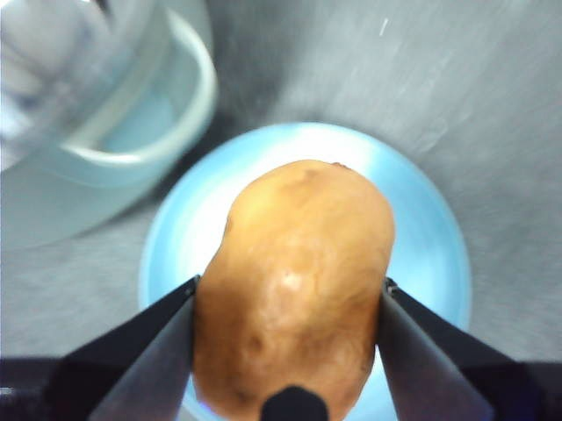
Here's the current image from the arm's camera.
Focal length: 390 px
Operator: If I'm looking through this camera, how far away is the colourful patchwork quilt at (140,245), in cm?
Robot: I'd need a view that shows the colourful patchwork quilt, and this one doesn't.
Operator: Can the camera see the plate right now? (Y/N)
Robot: Y
